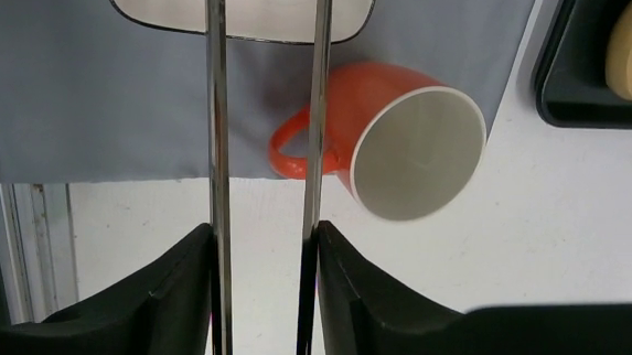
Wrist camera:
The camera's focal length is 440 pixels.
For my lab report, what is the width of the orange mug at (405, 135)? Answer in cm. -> roughly 9cm
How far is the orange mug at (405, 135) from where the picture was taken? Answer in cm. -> roughly 28cm
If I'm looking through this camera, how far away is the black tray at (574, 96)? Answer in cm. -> roughly 38cm
